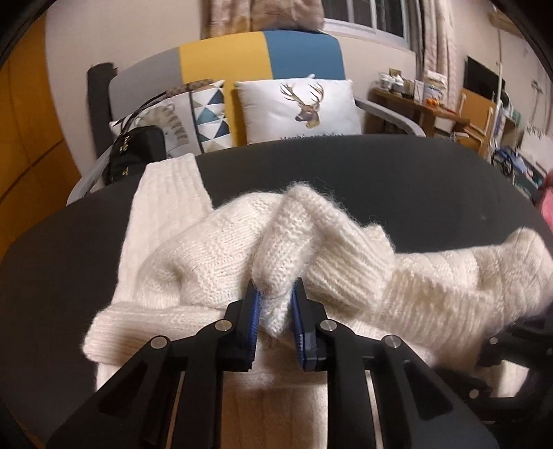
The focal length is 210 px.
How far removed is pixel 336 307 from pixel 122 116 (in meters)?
1.078

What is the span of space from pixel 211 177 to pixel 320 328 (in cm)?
32.3

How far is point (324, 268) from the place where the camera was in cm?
12.0

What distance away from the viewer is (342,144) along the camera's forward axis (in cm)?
40.3

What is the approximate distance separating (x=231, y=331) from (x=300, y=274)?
5.6 centimetres

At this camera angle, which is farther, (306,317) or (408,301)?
(408,301)

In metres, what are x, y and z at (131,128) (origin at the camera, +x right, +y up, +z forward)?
(-0.561, 0.410, 0.642)

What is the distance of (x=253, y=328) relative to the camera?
0.083m

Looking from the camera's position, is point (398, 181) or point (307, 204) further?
point (398, 181)

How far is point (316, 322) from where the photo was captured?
0.085 meters

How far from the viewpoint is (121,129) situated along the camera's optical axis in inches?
25.46

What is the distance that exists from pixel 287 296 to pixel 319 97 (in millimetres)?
871

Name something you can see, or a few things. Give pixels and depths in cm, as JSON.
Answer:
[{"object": "white knitted sweater", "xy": [214, 262], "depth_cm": 12.8}, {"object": "dark round table", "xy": [397, 180], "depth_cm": 29.7}, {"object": "black bag", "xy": [138, 152], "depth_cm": 60.6}, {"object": "sofa", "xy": [262, 51], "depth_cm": 68.6}, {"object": "deer cushion", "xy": [300, 107], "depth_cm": 72.7}]

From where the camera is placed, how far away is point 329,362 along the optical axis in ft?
0.212

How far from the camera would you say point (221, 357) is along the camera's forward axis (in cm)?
6.8

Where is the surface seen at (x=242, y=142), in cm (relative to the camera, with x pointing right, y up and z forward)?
(-12.4, 37.3, 83.2)

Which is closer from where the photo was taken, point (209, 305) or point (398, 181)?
point (209, 305)

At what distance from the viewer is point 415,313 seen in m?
0.110
